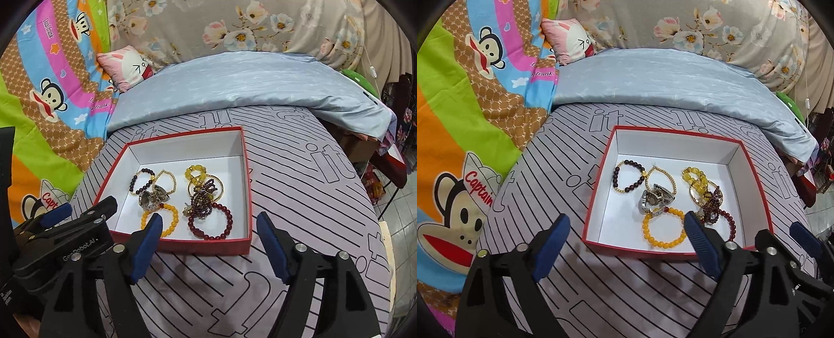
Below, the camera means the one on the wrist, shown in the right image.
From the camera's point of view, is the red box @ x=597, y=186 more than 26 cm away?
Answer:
No.
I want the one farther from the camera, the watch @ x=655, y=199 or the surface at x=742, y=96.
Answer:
The surface at x=742, y=96.
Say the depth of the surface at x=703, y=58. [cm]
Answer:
81.9 cm.
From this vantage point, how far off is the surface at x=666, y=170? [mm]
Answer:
270 mm.
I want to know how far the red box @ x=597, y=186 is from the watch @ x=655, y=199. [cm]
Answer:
8.3 cm.
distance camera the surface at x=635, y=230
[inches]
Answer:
8.1 in.
